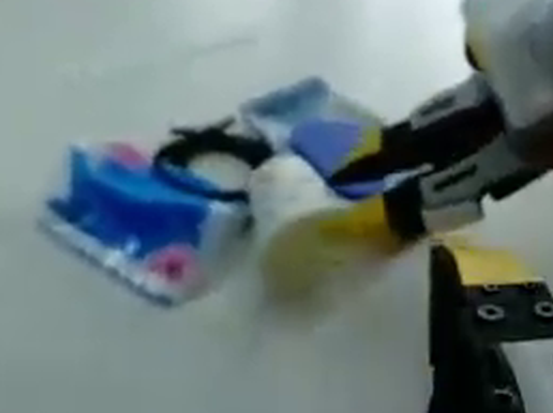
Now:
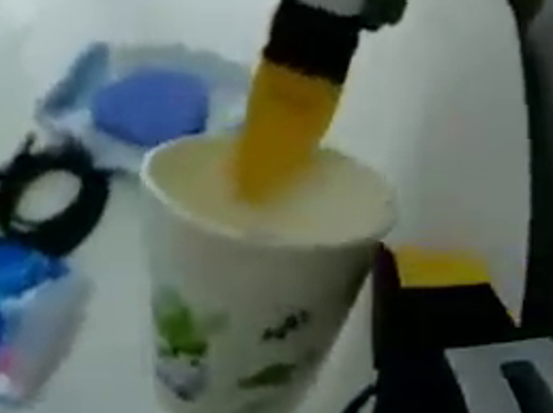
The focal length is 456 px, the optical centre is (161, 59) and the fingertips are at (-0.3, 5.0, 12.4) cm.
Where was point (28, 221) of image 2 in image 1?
[200, 181]
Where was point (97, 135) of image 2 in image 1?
[287, 150]
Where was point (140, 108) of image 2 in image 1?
[329, 147]
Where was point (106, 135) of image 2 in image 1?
[294, 154]
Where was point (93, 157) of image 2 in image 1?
[270, 162]
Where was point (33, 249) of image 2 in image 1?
[208, 198]
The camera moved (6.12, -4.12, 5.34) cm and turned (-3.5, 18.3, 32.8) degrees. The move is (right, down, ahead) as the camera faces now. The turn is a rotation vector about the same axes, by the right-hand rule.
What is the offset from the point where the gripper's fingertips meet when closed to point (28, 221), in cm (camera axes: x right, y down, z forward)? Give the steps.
Match in image 1: (200, 181)
Lens distortion: too large to triangulate
Depth: about 30.6 cm
Right of the camera: about -9.6 cm
Down from the camera: about 11.8 cm
Offset = (right, down, depth) - fingertips = (-9.6, 11.8, 30.6) - (-0.3, 5.0, 12.4) = (-9.3, 6.8, 18.2) cm
Between the fingers? no
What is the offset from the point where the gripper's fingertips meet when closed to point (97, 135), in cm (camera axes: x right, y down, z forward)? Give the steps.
Match in image 1: (287, 150)
Lens distortion: too large to triangulate
Depth: about 36.4 cm
Right of the camera: about -5.2 cm
Down from the camera: about 6.2 cm
Offset = (right, down, depth) - fingertips = (-5.2, 6.2, 36.4) - (-0.3, 5.0, 12.4) = (-4.9, 1.2, 24.0) cm
Between the fingers? no
